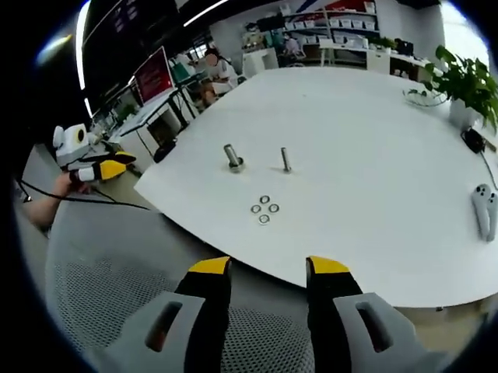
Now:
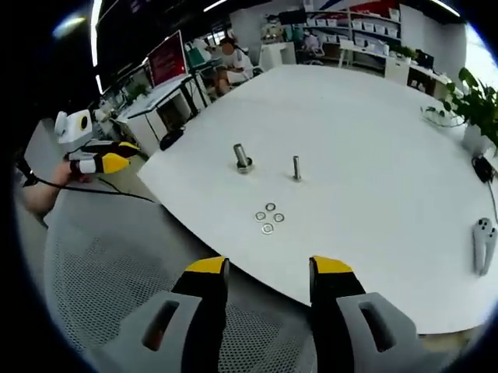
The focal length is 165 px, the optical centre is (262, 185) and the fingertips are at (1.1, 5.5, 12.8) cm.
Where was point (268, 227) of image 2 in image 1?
[264, 218]
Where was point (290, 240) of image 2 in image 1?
[287, 228]
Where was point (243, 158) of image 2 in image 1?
[234, 157]
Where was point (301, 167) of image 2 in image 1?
[290, 159]
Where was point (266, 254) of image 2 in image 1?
[265, 244]
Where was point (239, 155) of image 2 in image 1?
[230, 156]
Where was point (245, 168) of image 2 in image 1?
[237, 167]
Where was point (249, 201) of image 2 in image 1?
[243, 197]
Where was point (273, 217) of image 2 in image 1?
[268, 209]
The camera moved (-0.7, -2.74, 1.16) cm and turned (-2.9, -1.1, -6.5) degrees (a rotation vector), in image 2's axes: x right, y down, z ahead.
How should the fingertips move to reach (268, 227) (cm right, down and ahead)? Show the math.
In image 1: (264, 218)
Lens distortion: small
Without the rotation = (264, 218) rotated by (2.9, 1.1, 6.5) degrees = (264, 210)
Shift in y = 210 - 227 = -17 px
Pixels from centre = 210 - 185 = 25 px
Depth = (focal length · move down - pixels from centre · move ahead) / shift = (165 · (-2.74) - 25 · 1.16) / (-17) = (-452.1 - 29) / (-17) = -481.1 / (-17) = 28.3 cm
Right of the camera = (x - centre x) · depth / focal length = (268 - 262) · 28.3 / 165 = 1.0 cm
Down from the camera = (y - centre y) · depth / focal length = (227 - 185) · 28.3 / 165 = 7.2 cm
Offset = (right, down, depth) - fingertips = (1.0, 7.2, 28.3) - (1.1, 5.5, 12.8) = (-0.1, 1.7, 15.5) cm
Would the fingertips close on that exact spot? no
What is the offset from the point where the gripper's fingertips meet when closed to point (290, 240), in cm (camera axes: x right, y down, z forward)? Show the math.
In image 1: (287, 228)
Lens distortion: too large to triangulate
Depth by eye ≈ 25.3 cm
Right of the camera ≈ 4.6 cm
Down from the camera ≈ 8.8 cm
Offset = (right, down, depth) - fingertips = (4.6, 8.8, 25.3) - (1.1, 5.5, 12.8) = (3.5, 3.3, 12.5) cm
Would the fingertips close on that exact spot? no
